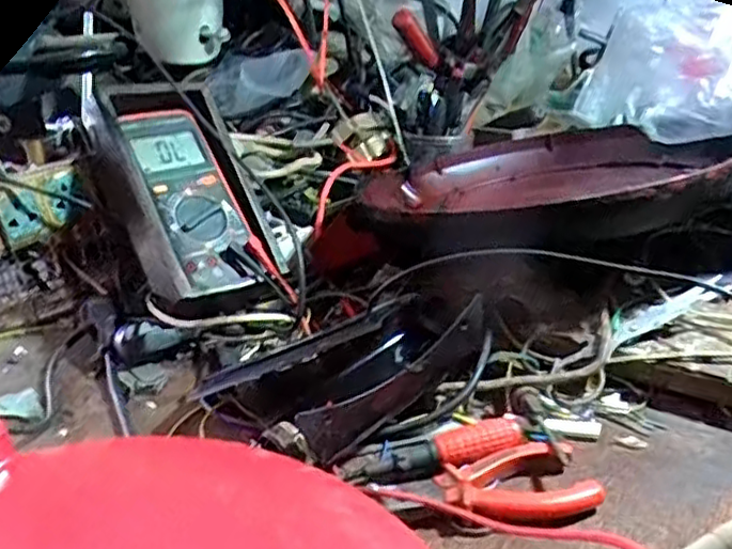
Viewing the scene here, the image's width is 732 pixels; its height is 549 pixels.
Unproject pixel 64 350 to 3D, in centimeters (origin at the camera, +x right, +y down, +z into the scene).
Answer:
(-25.2, 6.4, 59.1)

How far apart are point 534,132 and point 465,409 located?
423 millimetres

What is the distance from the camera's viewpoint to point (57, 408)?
1.708 ft

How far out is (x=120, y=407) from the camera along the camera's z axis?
511mm

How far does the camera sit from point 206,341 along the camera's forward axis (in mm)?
582

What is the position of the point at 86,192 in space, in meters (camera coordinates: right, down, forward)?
(-0.256, -0.075, 0.646)

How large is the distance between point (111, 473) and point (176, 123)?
1.296 ft

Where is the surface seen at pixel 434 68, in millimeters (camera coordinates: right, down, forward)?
(92, -276, 949)

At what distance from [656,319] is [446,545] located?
0.23m

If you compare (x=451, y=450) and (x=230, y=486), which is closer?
(x=230, y=486)

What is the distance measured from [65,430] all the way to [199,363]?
11.1cm

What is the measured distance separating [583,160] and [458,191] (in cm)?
13.0

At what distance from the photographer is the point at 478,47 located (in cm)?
107.8

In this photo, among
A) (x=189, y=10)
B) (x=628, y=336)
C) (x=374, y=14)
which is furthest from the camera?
(x=374, y=14)

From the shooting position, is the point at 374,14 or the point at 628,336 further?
the point at 374,14

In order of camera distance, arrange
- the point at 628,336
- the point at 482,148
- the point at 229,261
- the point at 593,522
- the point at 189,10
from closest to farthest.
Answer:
the point at 593,522
the point at 628,336
the point at 229,261
the point at 482,148
the point at 189,10

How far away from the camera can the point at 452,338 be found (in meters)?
0.48

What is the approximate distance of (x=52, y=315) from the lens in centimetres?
65.9

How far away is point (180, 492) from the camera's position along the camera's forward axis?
319 millimetres

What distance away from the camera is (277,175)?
2.482 feet

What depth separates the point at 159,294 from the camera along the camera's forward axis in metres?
0.57

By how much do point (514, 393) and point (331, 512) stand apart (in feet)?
0.65
